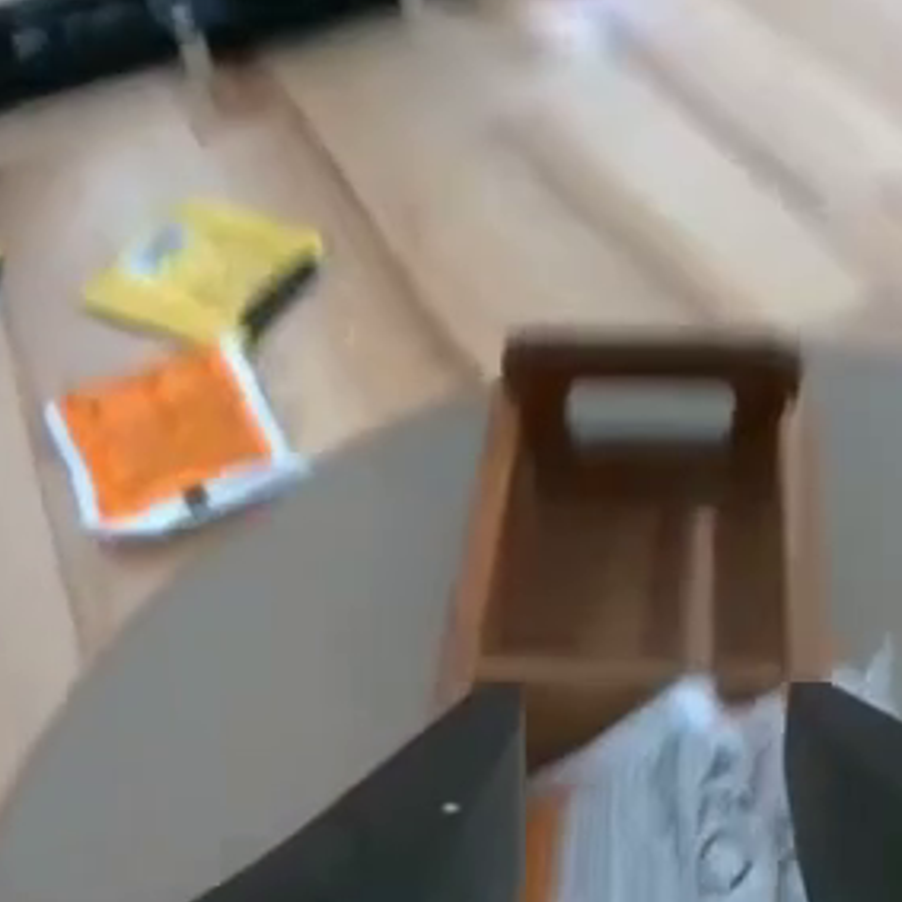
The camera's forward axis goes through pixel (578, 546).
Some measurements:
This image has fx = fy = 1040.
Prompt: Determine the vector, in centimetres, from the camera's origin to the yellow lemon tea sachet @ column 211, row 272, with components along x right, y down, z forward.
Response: [-12.8, -9.8, 37.0]

